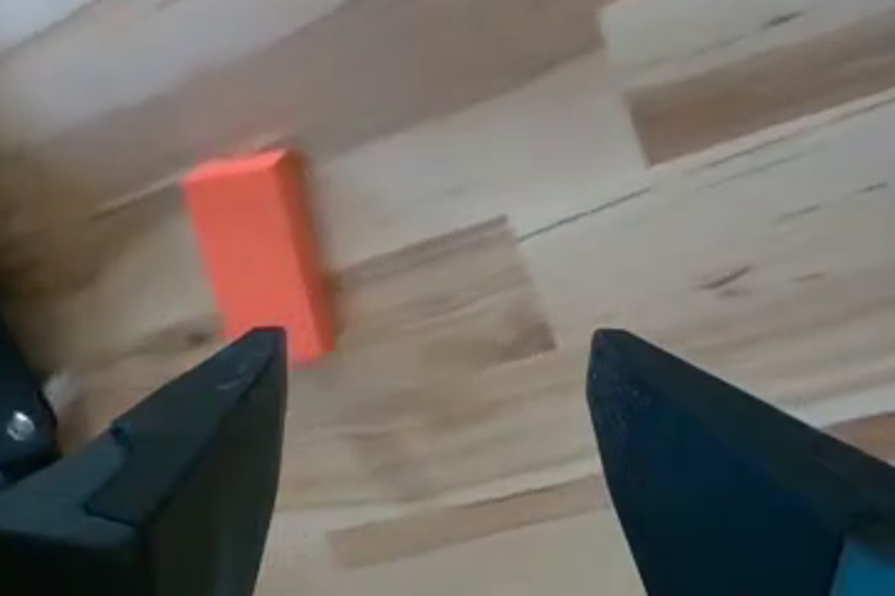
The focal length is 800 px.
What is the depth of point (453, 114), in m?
0.219
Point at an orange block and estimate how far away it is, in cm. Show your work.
Location: (243, 189)
Edges: (205, 271), (315, 249)
Apparent span = sqrt((315 - 205)^2 + (271 - 249)^2) = 112 px
Actual span: about 3.4 cm
Distance = focal length * actual span / apparent span = 800 * 3.4 / 112 = 24.3 cm
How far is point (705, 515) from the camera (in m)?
0.075
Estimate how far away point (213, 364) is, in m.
0.094
